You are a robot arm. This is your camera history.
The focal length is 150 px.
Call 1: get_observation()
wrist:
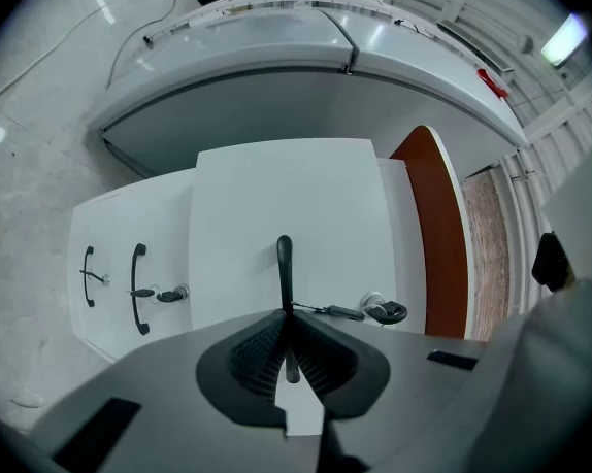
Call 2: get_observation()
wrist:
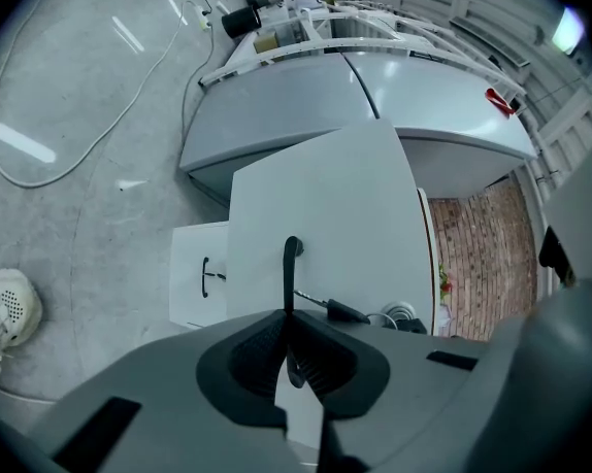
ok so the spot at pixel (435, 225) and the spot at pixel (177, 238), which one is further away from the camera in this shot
the spot at pixel (435, 225)
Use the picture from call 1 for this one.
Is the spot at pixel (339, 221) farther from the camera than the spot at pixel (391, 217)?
no
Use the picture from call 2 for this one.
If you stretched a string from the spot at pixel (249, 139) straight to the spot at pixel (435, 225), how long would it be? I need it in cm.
109.2 centimetres
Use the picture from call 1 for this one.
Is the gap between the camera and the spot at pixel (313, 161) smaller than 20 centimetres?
yes
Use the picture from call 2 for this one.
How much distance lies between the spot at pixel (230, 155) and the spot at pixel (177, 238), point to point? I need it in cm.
33.5 centimetres
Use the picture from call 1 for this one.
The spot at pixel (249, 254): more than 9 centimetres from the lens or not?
yes
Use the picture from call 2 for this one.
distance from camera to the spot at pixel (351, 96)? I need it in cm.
34.3 centimetres
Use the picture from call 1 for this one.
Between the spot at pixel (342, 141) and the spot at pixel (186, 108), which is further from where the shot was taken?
the spot at pixel (186, 108)
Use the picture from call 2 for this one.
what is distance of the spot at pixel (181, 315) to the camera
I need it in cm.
40.1 centimetres
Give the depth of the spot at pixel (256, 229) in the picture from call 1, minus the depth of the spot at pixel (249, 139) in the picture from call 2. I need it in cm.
-26.1 centimetres
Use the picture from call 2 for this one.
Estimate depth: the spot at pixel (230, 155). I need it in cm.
42.0 centimetres
